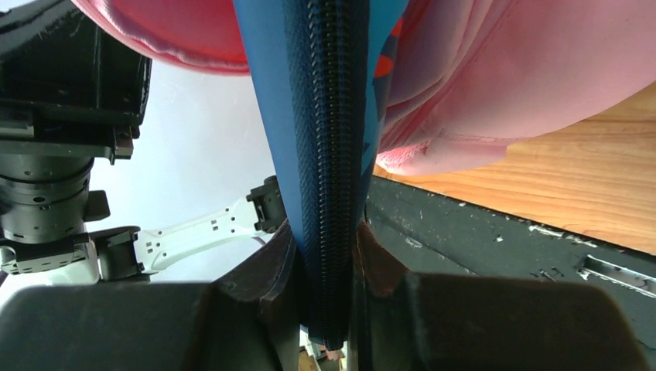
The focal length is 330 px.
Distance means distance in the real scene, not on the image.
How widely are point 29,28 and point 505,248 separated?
31.8cm

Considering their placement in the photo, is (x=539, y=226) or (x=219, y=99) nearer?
(x=539, y=226)

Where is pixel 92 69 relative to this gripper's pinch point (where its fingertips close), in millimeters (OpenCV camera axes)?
(-120, -80, 29)

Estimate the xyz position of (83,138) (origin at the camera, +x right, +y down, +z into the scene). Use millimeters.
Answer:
(-136, -25, 186)

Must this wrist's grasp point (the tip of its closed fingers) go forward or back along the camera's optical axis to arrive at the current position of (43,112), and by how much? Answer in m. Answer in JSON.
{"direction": "forward", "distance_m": 0.022}

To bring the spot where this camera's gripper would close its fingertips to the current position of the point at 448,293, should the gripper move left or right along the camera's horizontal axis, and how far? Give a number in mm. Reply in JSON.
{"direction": "right", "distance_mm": 20}

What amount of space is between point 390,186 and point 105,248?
423 mm

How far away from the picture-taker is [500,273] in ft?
0.86

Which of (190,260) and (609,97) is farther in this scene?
(190,260)

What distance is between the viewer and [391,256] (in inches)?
3.72

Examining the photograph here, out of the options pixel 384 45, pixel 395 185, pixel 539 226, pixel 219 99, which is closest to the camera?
pixel 384 45

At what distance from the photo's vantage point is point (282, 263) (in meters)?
0.09

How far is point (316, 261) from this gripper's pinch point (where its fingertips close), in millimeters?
54

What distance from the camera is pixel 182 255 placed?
1.672 ft

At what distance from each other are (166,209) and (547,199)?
76.2 centimetres

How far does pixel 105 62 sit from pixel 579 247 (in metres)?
0.29

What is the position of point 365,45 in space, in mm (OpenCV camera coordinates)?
(9, -30, 73)

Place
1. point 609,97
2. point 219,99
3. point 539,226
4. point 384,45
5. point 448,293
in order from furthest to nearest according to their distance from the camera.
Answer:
point 219,99 > point 539,226 > point 609,97 > point 384,45 > point 448,293

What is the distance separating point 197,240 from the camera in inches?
19.95

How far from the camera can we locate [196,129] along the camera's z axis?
76.3cm

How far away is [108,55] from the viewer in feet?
0.58

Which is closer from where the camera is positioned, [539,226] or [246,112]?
[539,226]

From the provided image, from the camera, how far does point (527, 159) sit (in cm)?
21.4

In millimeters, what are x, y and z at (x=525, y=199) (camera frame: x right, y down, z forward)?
(137, 11, 224)

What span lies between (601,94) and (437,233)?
0.20 metres

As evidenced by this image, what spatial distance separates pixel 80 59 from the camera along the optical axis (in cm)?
17.2

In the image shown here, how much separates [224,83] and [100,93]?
2.018 feet
